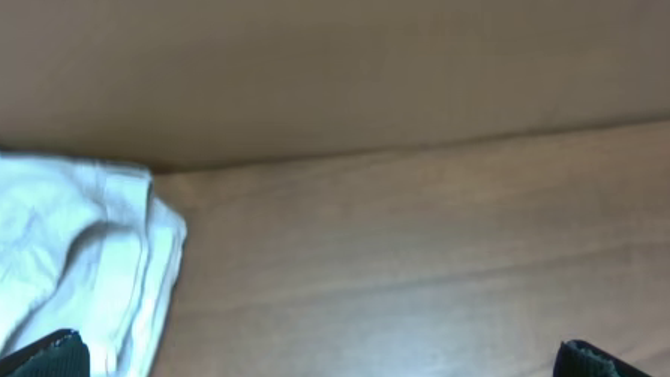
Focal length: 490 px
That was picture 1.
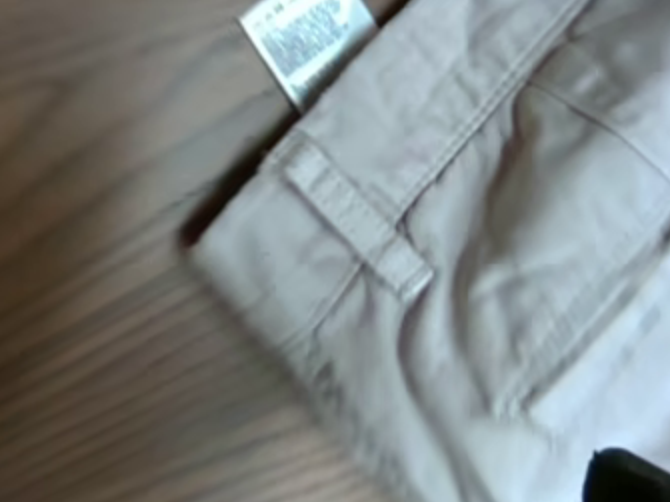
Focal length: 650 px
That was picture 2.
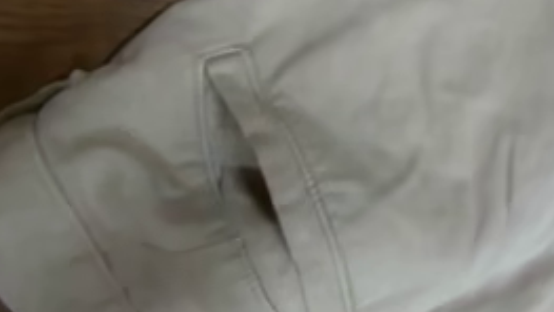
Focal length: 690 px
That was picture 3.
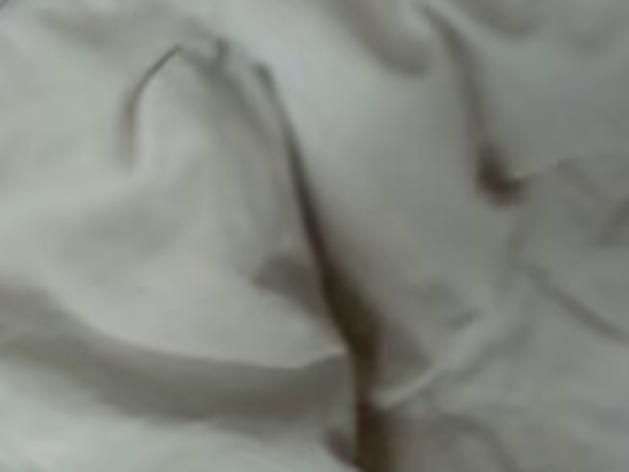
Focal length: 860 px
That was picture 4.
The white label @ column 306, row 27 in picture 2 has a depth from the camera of 20.2 cm.
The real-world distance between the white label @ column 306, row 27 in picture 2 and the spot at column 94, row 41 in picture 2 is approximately 6.4 cm.
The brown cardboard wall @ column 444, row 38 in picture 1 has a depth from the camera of 42.0 cm.
